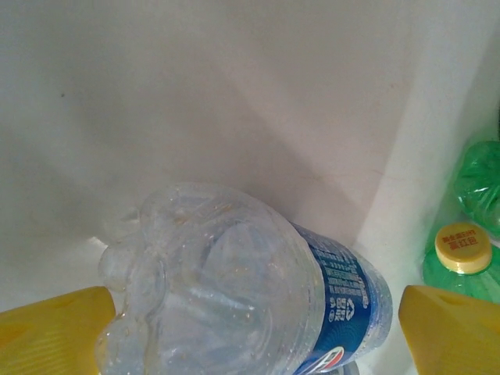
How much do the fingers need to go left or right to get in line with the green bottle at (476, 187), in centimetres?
right 14.1
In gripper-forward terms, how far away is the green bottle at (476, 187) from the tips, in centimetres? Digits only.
10.5
